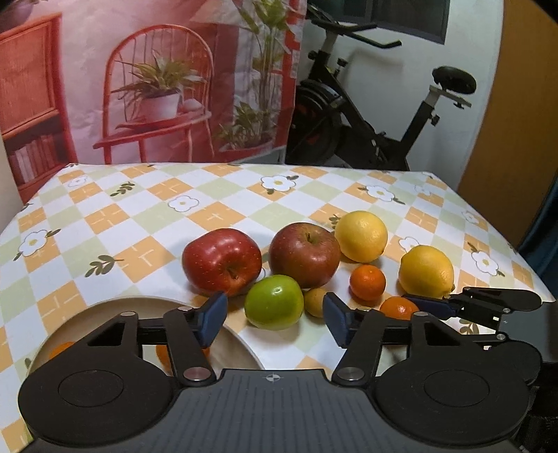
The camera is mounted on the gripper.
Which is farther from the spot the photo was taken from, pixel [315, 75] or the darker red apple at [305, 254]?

That would be pixel [315, 75].

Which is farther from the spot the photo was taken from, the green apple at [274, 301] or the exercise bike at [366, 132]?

That would be the exercise bike.

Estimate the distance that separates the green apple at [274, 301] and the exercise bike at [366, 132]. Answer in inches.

40.7 in

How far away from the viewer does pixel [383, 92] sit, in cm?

Looks like 120.4 cm.

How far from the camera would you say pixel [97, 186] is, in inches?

Around 14.6 in.

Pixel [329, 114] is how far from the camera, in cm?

Around 118.7 cm.

